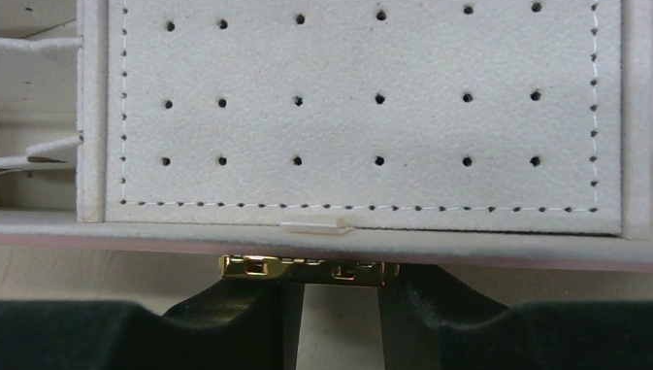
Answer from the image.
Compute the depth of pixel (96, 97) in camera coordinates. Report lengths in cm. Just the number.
9.0
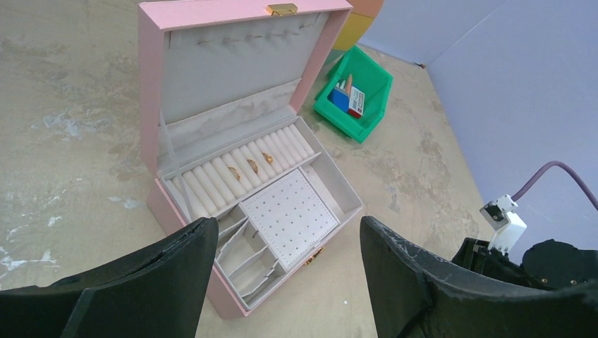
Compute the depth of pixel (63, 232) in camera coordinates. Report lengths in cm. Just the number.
31.6
